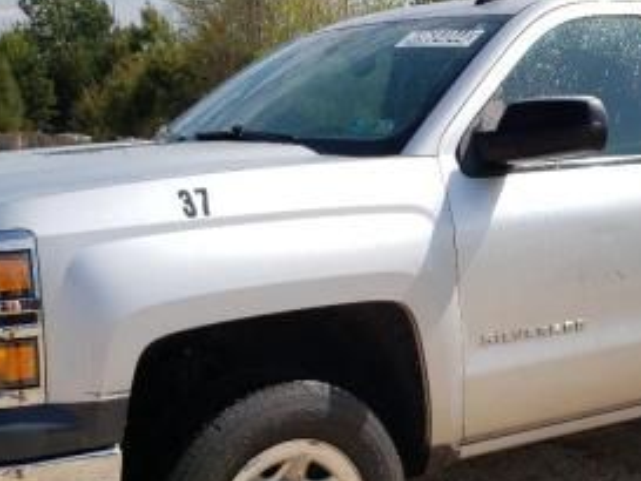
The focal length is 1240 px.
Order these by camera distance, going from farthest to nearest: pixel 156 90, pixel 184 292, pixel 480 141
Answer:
pixel 156 90
pixel 480 141
pixel 184 292

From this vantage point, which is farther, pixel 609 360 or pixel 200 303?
pixel 609 360

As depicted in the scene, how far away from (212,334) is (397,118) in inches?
39.6

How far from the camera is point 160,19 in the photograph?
6189 centimetres

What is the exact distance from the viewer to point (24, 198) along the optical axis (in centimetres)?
316

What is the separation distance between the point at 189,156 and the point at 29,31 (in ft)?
253

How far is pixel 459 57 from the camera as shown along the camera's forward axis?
4.15 metres

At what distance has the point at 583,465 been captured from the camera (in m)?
5.38

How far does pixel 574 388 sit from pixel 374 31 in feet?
5.09

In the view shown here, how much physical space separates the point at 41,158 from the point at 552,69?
1.73 m

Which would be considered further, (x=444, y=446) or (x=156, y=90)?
(x=156, y=90)

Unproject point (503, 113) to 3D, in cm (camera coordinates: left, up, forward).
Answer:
(-56, 39, 380)

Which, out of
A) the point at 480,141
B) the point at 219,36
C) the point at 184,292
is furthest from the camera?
the point at 219,36

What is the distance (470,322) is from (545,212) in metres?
0.47

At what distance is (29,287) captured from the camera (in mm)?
3050

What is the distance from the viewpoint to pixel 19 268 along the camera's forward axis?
3049 millimetres

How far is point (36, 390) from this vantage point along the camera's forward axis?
121 inches

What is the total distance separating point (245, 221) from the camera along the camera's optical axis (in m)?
3.38

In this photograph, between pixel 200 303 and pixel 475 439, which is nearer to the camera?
pixel 200 303

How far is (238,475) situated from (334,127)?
1.34 m

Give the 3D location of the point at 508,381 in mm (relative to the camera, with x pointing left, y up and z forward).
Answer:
(-598, -447, 3894)

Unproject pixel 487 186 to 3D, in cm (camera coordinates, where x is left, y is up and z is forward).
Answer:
(-52, 17, 386)

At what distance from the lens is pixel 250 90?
4.83 m
